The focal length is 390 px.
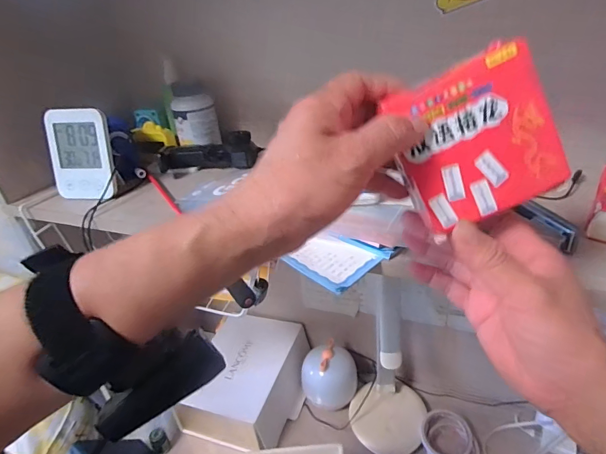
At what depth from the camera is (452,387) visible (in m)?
0.83

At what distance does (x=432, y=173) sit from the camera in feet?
0.75

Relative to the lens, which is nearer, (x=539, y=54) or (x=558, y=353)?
(x=558, y=353)

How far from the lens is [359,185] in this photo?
0.653 ft

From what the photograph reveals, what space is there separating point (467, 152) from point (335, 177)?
0.09 meters

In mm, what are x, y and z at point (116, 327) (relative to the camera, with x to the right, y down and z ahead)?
(-89, 48, 191)

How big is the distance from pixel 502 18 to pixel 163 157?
489 mm

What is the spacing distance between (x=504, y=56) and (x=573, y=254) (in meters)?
0.23

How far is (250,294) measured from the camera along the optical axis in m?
0.34

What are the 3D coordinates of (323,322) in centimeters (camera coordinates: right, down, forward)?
(4.5, 20.8, 84.8)

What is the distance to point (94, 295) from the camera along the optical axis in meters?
0.19

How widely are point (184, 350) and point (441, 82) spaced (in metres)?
0.22

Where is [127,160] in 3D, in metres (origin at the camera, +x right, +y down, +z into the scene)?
(-0.271, -0.103, 0.617)

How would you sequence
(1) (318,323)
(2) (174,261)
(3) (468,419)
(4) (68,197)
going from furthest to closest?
(1) (318,323), (3) (468,419), (4) (68,197), (2) (174,261)

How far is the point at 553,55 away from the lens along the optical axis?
1.500ft

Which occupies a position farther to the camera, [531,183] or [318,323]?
[318,323]

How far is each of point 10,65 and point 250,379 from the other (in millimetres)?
642

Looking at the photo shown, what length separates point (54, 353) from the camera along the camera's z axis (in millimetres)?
188

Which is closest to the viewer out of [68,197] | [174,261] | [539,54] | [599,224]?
[174,261]

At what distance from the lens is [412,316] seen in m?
0.76

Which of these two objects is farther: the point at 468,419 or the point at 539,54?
the point at 468,419

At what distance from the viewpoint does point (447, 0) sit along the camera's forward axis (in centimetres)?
47.3

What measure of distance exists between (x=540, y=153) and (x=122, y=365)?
26.2 cm
